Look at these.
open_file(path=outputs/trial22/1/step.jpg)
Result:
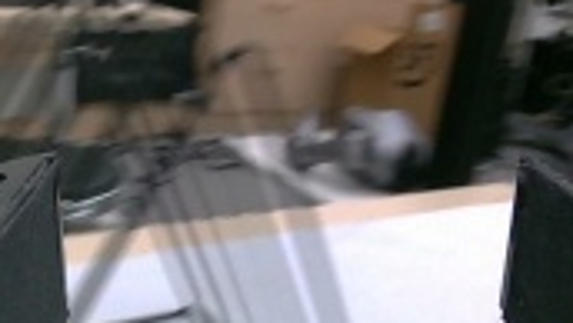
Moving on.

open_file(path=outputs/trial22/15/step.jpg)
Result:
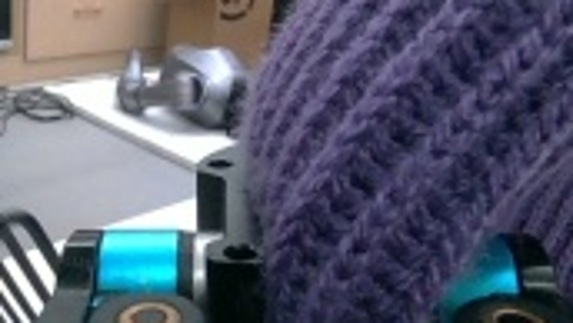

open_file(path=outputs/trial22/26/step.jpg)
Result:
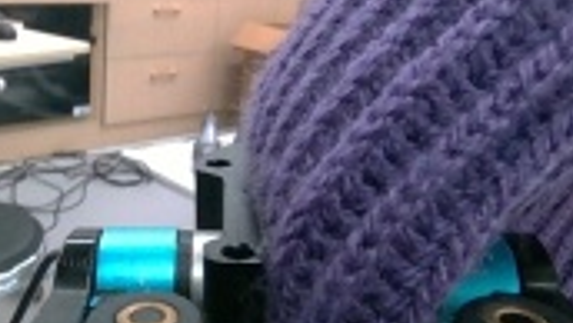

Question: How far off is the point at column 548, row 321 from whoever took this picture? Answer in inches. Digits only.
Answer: 3.0

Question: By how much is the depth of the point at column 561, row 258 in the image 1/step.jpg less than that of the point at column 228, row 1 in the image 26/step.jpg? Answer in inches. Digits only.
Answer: 127.1

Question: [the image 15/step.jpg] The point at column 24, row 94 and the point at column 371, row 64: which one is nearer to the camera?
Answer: point at column 371, row 64

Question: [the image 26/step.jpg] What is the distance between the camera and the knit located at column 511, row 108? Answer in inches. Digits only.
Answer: 2.8

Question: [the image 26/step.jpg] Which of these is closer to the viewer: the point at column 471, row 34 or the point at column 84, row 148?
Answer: point at column 471, row 34

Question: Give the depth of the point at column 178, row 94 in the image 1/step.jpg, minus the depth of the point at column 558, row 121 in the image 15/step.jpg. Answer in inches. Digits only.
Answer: 118.5

